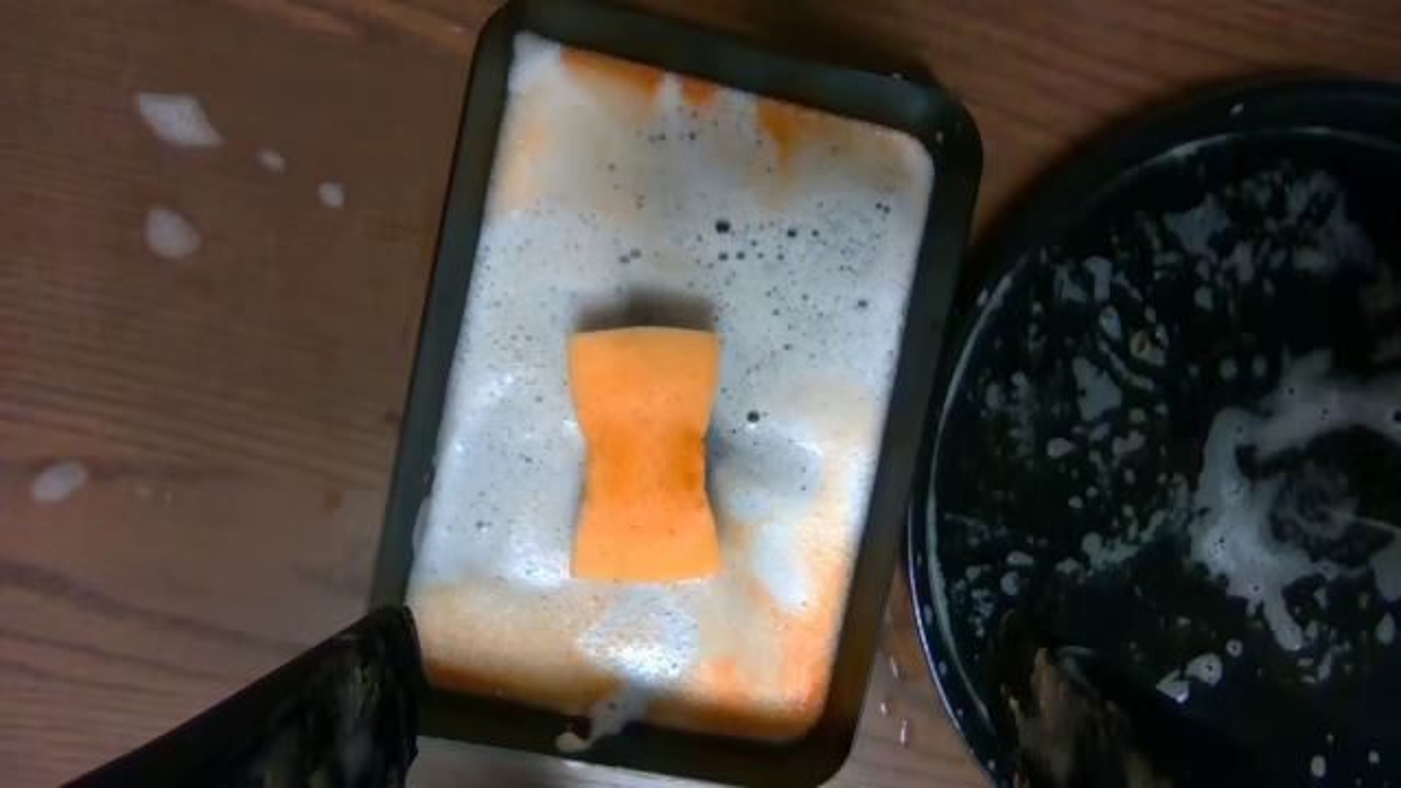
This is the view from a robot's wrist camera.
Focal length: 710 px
<question>The orange sponge — how wide is it in reality? Measure in mm. Roughly is fine. Digits only.</question>
<answer>46</answer>
<question>Please tell me whether the orange sponge or the black tray seen at [1159, 438] is farther from the camera.</question>
<answer>black tray</answer>
<question>Roughly how long would you say the orange sponge is? Measure in mm. Roughly is fine. Digits only.</question>
<answer>96</answer>
<question>The rectangular orange-stained tray seen at [938, 329] — depth? Measure in mm. Roughly is fine. Digits only.</question>
<answer>291</answer>
<question>Checking: how far is the orange sponge seen at [646, 456] from the rectangular orange-stained tray seen at [938, 329]? Measure in mm. Roughly is fine. Digits only.</question>
<answer>130</answer>
